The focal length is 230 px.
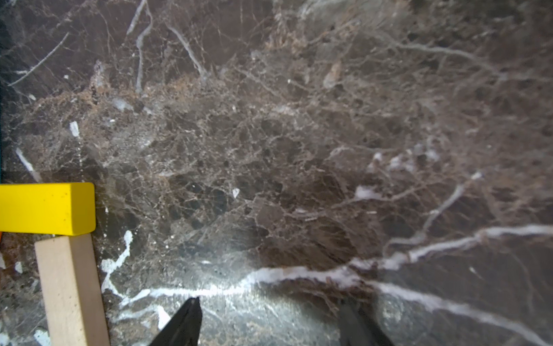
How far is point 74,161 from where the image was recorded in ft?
0.489

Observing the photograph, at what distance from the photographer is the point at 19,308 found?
0.160m

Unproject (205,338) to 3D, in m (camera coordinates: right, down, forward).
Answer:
(-0.042, 0.091, 0.128)

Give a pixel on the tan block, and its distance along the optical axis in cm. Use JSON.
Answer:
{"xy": [71, 305], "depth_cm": 13.1}

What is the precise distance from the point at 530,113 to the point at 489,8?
45mm

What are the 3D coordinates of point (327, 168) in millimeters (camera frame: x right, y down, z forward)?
(25, -2, 115)

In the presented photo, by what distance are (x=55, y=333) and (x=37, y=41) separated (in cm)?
18.3

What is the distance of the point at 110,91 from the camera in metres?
0.142

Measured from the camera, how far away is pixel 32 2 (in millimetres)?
156

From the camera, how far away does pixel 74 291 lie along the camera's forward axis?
131mm

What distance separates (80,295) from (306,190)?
151mm

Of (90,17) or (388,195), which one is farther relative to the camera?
(90,17)

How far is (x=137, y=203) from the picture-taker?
13.8 cm

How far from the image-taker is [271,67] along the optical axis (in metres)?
0.121

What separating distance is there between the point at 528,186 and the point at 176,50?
182 mm

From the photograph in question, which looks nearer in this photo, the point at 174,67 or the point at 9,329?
the point at 174,67

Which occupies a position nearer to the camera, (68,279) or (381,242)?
(381,242)

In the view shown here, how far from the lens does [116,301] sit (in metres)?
0.142
